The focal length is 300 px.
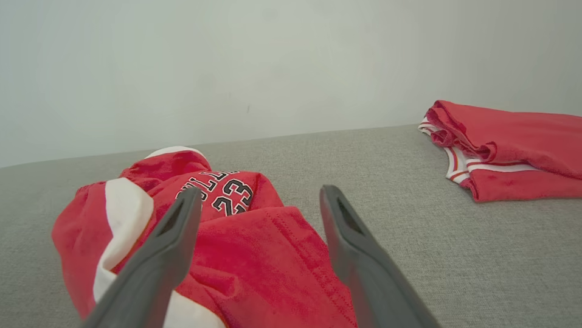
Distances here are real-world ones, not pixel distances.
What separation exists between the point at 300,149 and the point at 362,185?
0.122m

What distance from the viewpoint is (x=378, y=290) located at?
7.0cm

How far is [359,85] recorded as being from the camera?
595 millimetres

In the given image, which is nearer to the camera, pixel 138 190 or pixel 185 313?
pixel 185 313

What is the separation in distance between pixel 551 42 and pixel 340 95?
1.222 ft

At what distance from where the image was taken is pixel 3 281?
0.232m

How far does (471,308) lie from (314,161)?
0.216 meters

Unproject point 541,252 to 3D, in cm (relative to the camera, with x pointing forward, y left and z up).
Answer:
(21.2, -17.8, -6.2)

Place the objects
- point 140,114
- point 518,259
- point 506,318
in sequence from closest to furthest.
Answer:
point 506,318
point 518,259
point 140,114

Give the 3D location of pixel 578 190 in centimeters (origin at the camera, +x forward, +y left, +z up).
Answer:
(25.7, -24.3, -2.2)

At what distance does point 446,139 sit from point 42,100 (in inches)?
31.66

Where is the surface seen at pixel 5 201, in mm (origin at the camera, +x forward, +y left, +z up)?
(360, 383, -49)

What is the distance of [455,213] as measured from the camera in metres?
0.252

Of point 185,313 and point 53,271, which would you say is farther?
point 53,271

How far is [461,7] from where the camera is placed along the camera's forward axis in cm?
53.2

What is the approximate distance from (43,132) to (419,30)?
2.778 feet

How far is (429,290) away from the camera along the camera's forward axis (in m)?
0.194

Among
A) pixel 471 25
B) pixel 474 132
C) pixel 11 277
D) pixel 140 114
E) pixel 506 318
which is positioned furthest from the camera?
pixel 140 114

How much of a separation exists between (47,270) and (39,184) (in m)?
0.224

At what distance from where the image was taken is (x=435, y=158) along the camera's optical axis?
335 millimetres

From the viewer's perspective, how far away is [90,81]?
2.021 ft

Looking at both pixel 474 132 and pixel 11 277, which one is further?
pixel 474 132

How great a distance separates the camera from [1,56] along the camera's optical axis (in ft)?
1.977
